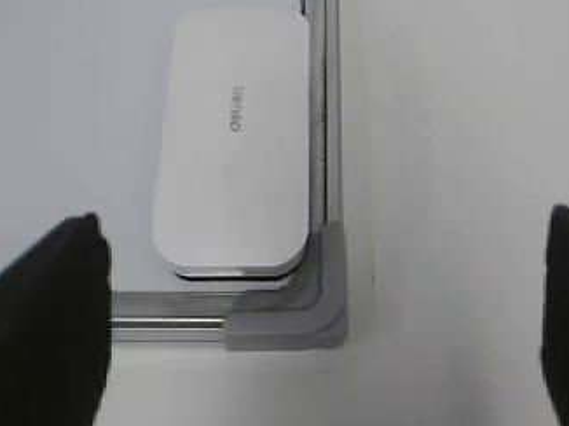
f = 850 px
* **width (the eraser):** 61 mm
